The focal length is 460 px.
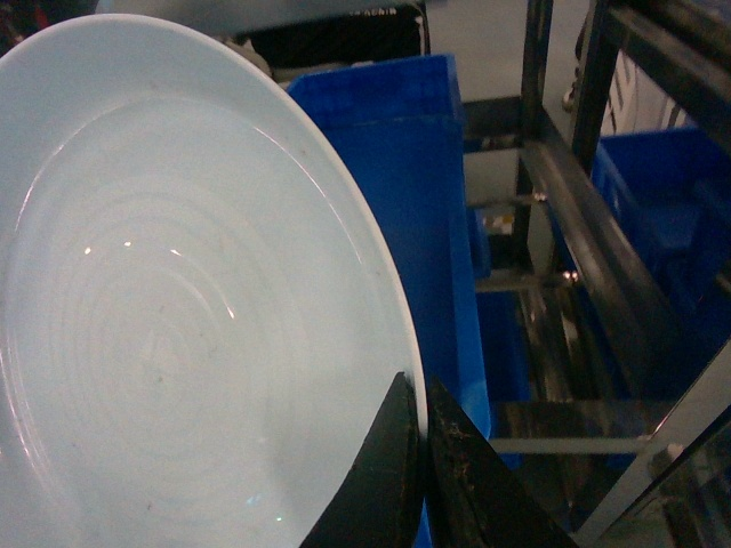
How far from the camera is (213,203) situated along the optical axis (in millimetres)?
120

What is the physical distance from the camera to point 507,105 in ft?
3.181

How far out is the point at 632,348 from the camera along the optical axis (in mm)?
480

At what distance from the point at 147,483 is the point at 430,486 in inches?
3.85

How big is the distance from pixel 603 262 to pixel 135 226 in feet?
1.956

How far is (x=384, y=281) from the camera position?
0.282 feet

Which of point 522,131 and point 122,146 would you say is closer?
point 122,146

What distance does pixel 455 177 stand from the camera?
462 mm

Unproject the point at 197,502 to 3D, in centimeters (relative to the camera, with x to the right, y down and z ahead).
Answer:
(-5.1, 6.3, 13.1)

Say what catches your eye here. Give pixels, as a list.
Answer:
- blue tray [394, 194]

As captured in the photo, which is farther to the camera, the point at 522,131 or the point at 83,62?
the point at 522,131

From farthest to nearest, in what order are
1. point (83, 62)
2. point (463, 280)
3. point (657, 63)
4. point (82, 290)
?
point (657, 63), point (463, 280), point (82, 290), point (83, 62)

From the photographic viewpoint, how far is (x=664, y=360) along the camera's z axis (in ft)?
1.428

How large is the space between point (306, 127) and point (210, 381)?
0.077 m

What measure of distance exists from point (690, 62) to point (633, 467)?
18.97 inches

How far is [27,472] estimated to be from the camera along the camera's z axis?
146 millimetres

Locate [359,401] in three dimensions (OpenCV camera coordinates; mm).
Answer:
(-3, 25, 101)

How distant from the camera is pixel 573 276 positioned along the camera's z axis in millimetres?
661
